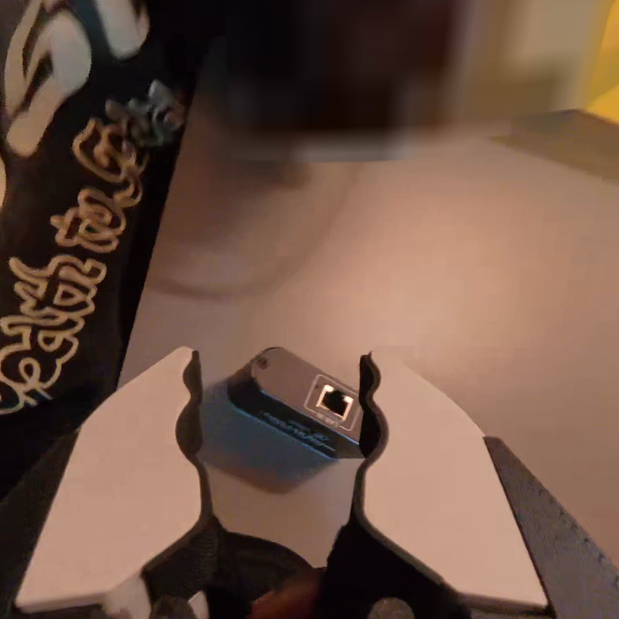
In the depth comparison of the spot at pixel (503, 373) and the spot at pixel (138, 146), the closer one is the spot at pixel (138, 146).
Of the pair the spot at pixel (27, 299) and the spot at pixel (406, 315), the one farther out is the spot at pixel (406, 315).
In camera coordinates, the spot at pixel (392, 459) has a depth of eight centimetres.
